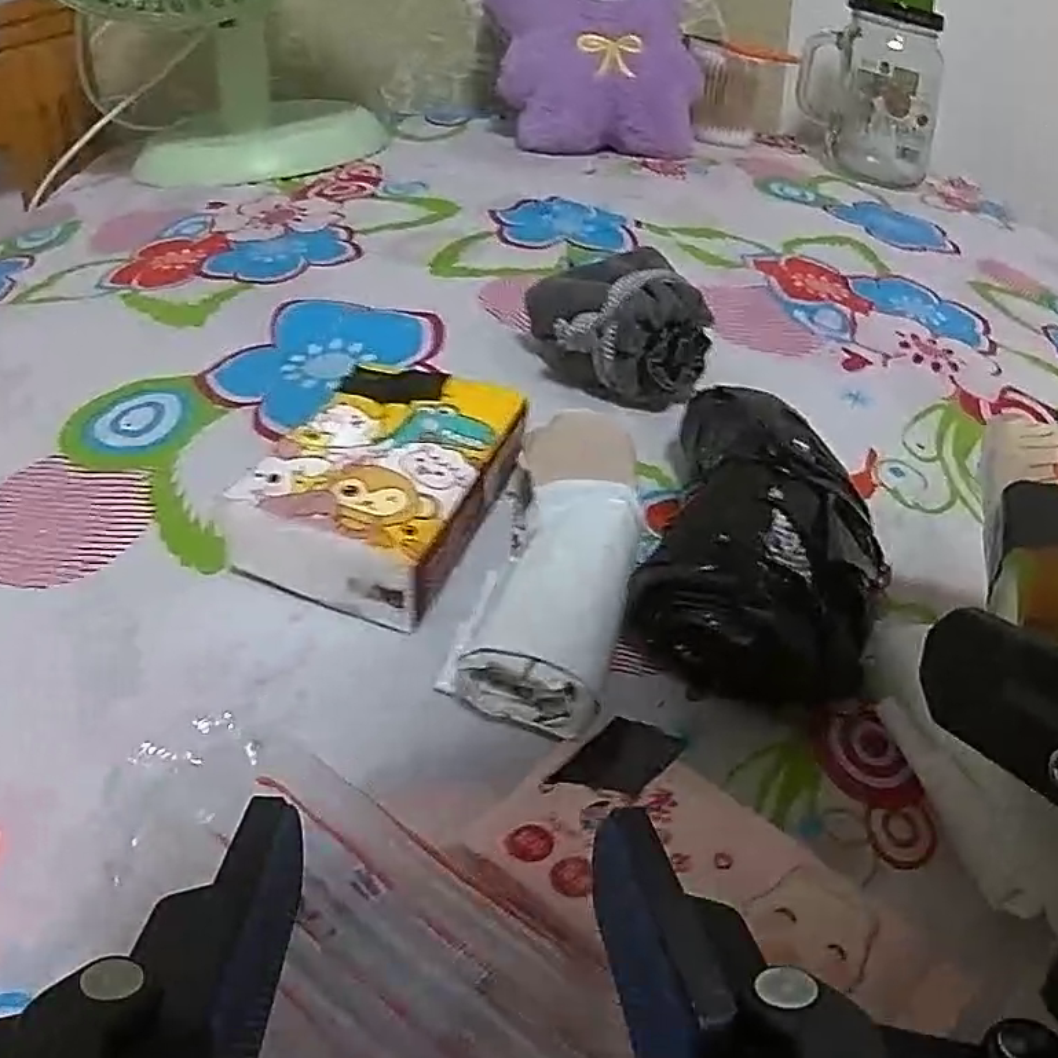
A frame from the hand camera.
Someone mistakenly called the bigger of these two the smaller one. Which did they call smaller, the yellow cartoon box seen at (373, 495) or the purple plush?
the purple plush
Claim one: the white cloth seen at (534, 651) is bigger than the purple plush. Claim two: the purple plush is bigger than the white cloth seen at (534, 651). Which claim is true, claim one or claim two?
claim two
